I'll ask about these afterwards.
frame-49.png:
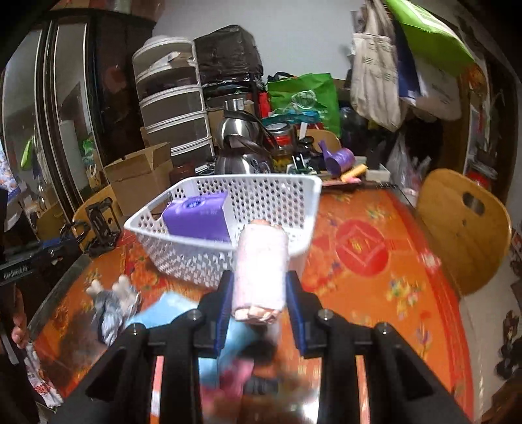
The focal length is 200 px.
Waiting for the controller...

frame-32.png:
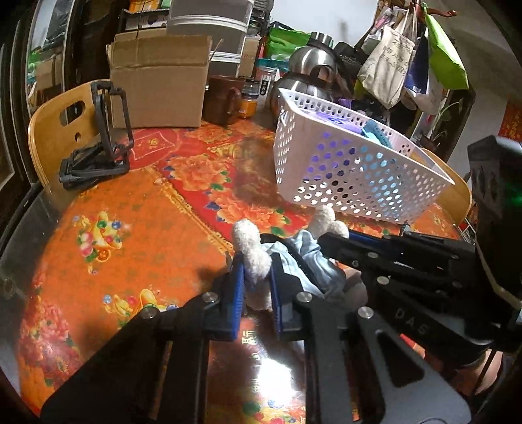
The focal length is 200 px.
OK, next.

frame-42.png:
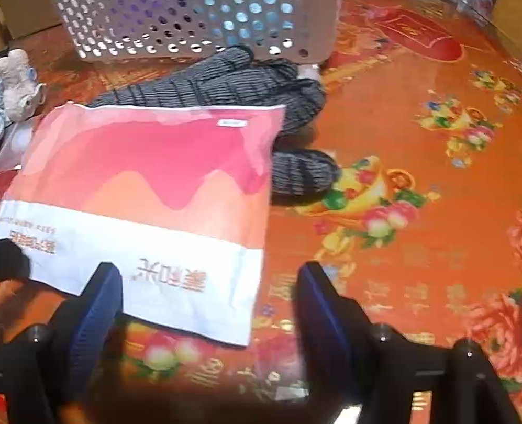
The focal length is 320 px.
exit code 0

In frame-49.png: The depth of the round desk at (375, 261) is 12.1 inches.
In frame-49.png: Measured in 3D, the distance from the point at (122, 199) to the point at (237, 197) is 16.8 inches.
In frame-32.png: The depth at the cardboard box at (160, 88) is 11.9 inches.
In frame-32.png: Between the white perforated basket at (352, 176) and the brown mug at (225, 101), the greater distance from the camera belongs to the brown mug.
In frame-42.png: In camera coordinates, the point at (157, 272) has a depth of 4.6 inches.
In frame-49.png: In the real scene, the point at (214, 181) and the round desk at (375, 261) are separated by 14.1 inches, point to point.
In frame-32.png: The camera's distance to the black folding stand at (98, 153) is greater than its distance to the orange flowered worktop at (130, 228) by 1.3 inches.
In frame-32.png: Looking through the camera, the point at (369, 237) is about 5.3 inches away.
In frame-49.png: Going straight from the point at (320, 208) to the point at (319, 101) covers 28.5 inches.
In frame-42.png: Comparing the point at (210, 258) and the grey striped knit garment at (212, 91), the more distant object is the grey striped knit garment at (212, 91).
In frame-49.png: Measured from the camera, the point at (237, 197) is 16.2 inches away.
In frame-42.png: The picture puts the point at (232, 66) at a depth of 8.0 inches.
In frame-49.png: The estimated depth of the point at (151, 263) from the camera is 15.1 inches.
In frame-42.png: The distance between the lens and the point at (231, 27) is 8.5 inches.
